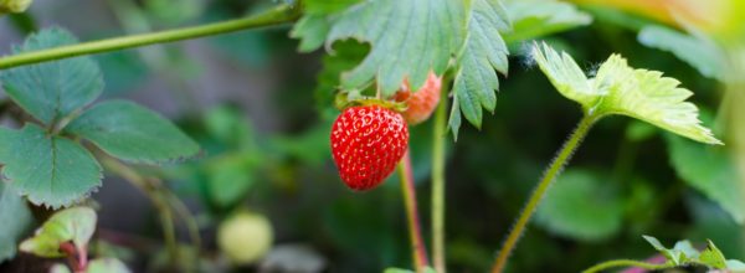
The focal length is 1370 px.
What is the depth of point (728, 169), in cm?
34.5
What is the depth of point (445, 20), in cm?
26.4
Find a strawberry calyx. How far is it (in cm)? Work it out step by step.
Location: (366, 102)
Endpoints: (335, 99), (406, 106)
Size in the image = sqrt((406 - 335)^2 + (106 - 99)^2) = 71 px
Physical size ≈ 1.4 cm
Distance from the camera = focal length * physical size / size in the image = 1370 * 1.4 / 71 = 27.0 cm
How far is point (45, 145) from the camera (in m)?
0.279
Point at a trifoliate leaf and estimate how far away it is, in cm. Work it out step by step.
Location: (625, 93)
Endpoints: (533, 53), (719, 143)
Size in the image = sqrt((719 - 533)^2 + (143 - 53)^2) = 207 px
Physical size ≈ 4.0 cm
Distance from the camera = focal length * physical size / size in the image = 1370 * 4.0 / 207 = 26.5 cm
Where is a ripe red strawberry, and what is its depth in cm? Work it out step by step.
Location: (368, 144)
Endpoints: (350, 187), (384, 107)
Size in the image = sqrt((384 - 350)^2 + (187 - 107)^2) = 87 px
Physical size ≈ 1.7 cm
Distance from the camera = focal length * physical size / size in the image = 1370 * 1.7 / 87 = 26.8 cm
